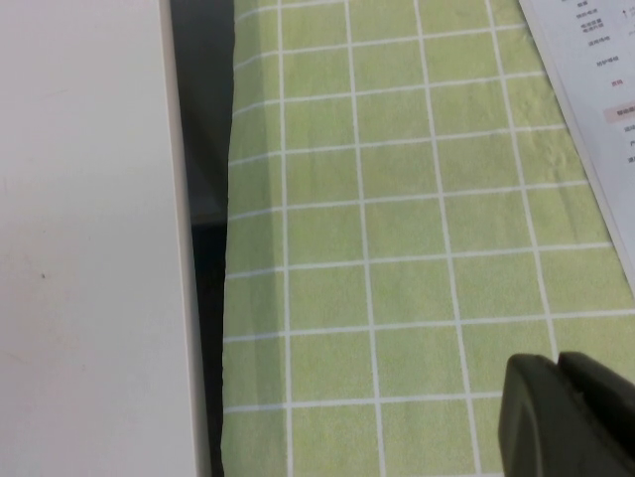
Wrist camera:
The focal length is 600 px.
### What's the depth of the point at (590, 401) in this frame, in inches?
3.6 inches

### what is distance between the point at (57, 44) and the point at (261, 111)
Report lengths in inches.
6.9 inches

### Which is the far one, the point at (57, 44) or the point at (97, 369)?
the point at (57, 44)

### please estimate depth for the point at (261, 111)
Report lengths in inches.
16.5 inches

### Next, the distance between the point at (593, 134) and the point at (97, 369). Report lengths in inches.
13.1 inches

